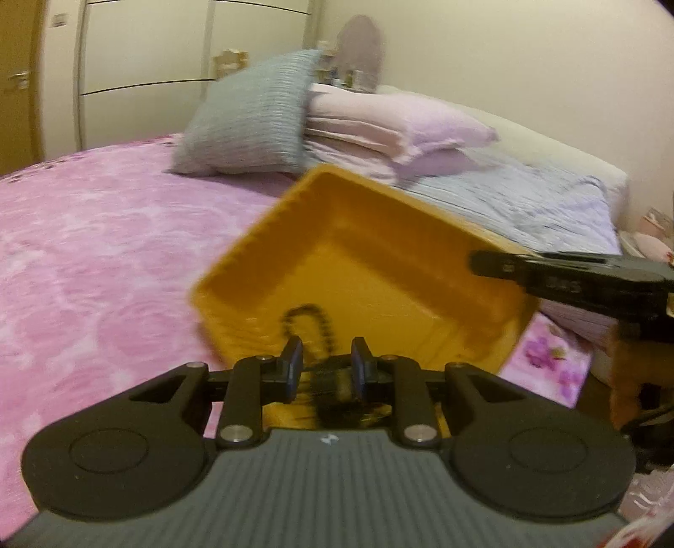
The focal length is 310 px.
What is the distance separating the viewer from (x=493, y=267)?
0.635ft

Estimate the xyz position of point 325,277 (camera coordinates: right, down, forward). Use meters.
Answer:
(-0.004, 0.011, 0.330)

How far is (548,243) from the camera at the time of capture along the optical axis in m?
0.374

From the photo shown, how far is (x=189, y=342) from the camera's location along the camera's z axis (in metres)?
0.289

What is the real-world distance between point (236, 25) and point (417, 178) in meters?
2.079

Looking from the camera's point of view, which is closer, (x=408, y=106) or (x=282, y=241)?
(x=282, y=241)

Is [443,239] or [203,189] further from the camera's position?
[203,189]

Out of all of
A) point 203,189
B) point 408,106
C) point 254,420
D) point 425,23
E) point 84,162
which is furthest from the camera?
point 425,23

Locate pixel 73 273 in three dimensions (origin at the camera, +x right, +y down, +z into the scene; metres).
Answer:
(-0.374, 0.010, 0.347)

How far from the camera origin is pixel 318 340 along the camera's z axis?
291 mm

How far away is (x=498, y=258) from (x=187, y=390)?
0.633ft

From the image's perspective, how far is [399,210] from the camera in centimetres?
27.3

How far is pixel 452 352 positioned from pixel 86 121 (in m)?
2.204

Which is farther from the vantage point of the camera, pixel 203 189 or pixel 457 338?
pixel 203 189

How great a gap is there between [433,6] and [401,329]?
1988mm

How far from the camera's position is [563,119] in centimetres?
103.9

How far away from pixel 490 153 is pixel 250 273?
3.425 feet

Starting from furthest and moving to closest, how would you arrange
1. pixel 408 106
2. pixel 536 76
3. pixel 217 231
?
1. pixel 536 76
2. pixel 408 106
3. pixel 217 231

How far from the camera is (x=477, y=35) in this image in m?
1.206

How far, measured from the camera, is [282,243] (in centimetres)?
33.8

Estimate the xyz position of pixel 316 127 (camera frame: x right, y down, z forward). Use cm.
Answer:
(-3.0, -33.2, 70.0)

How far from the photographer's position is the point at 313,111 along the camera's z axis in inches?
27.89

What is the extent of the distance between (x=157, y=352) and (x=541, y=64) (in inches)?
69.57
